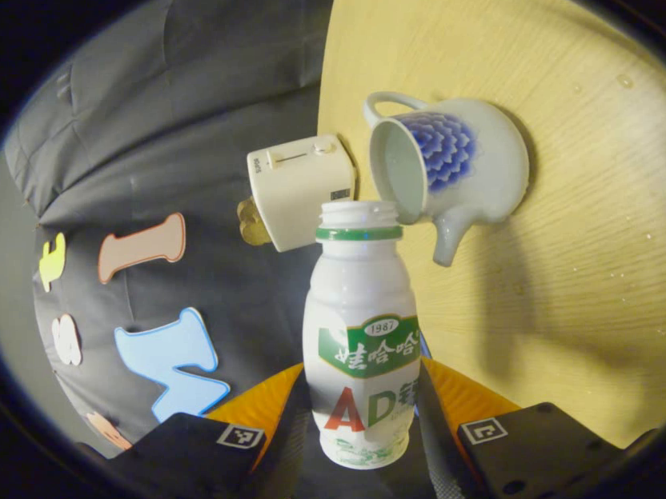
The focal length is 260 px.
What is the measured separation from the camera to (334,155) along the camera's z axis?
1.305ft

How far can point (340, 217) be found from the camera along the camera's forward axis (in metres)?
0.097

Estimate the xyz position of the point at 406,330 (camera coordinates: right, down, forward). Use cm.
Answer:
(2.9, 3.8, 9.6)

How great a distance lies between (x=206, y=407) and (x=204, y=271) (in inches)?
14.30

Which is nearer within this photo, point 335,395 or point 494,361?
point 335,395

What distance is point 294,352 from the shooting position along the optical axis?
48.9 centimetres

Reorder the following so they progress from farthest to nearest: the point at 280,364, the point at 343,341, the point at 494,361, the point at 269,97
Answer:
1. the point at 269,97
2. the point at 280,364
3. the point at 494,361
4. the point at 343,341

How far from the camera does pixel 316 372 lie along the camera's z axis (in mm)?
101

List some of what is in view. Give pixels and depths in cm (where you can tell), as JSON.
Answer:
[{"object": "white bottle", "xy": [361, 335], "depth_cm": 9.0}, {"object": "toaster", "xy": [298, 187], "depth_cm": 38.0}, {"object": "pale teapot", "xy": [463, 159]}]

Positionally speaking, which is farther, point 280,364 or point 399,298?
point 280,364

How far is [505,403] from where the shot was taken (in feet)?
0.225

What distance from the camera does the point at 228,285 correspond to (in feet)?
1.775

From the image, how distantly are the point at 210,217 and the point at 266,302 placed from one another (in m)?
0.294

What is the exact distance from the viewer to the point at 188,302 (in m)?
0.518

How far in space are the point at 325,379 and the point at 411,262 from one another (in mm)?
266

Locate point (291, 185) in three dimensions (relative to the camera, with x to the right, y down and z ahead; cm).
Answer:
(-6.4, -11.2, 37.7)

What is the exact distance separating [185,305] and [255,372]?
0.237 meters

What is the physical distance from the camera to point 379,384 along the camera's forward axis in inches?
3.62
